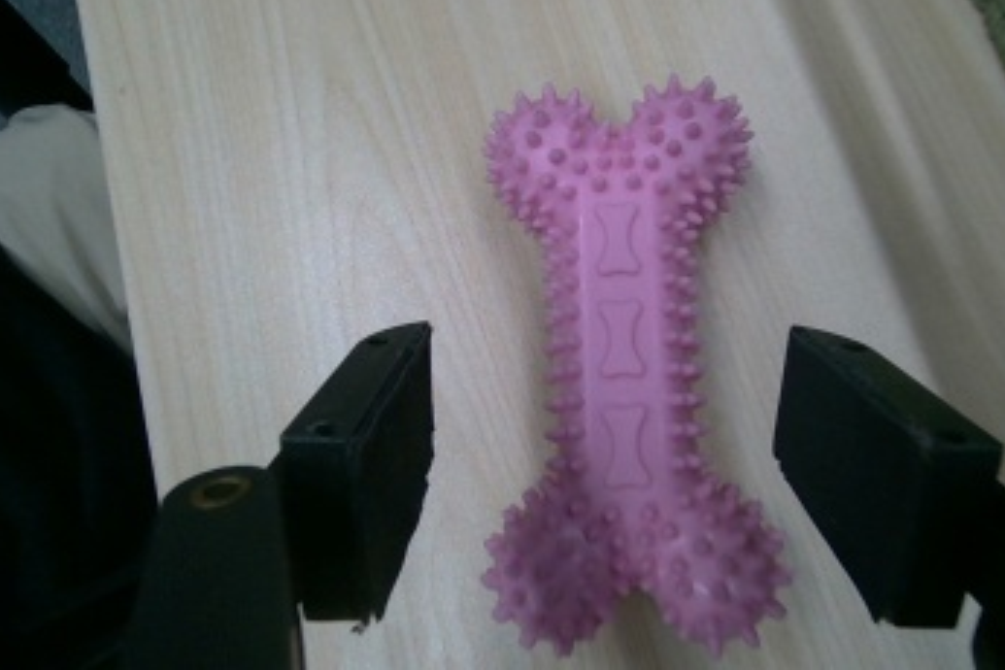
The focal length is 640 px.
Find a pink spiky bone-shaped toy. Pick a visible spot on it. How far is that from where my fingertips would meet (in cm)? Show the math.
Where the fingertips would meet: at (593, 357), depth ≈ 11.2 cm
Pink spiky bone-shaped toy: at (633, 519), depth ≈ 11.7 cm
Forward = object depth - fingertip depth = 11.7 - 11.2 = 0.5 cm
Right of the fingertips ≈ 0.8 cm
Down from the fingertips ≈ 3.1 cm
Distance = √(forward² + right² + down²) = √(0.5² + 0.8² + 3.1²) = 3.2 cm
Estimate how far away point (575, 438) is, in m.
0.123
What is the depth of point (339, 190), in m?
0.167
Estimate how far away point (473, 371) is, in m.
0.154
